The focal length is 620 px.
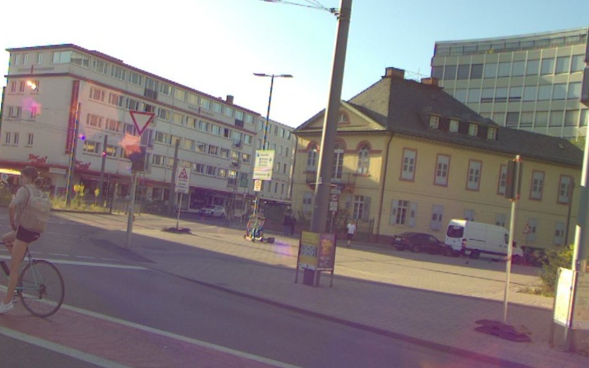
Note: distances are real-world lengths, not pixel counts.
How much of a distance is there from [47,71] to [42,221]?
62582 millimetres

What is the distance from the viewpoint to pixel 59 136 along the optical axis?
62090mm

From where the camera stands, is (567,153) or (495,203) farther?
(567,153)

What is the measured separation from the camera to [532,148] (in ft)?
204

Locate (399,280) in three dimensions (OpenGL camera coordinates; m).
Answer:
(3.24, -2.97, -20.61)

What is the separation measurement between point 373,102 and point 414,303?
44643 mm

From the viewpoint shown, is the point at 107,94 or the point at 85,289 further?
the point at 107,94

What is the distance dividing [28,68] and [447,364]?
66.3 m

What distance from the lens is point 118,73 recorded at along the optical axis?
69440mm

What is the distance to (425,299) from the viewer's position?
15.5 metres

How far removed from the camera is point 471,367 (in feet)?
29.0

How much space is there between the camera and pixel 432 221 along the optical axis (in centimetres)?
5545

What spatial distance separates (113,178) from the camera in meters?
68.2

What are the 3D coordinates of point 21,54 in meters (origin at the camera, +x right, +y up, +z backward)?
(-30.53, 14.12, -65.99)

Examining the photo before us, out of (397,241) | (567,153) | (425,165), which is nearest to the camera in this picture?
(397,241)

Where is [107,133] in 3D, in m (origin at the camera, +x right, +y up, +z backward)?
(-21.14, 5.54, -68.01)

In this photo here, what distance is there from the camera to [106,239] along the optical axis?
70.3ft

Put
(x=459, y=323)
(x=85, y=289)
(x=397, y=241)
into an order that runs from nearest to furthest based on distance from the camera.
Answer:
(x=85, y=289), (x=459, y=323), (x=397, y=241)

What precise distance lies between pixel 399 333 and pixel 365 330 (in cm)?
55

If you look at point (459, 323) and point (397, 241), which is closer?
point (459, 323)

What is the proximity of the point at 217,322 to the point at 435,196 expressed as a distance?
158ft

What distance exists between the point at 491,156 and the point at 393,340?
51.0m

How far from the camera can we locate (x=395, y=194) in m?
53.5
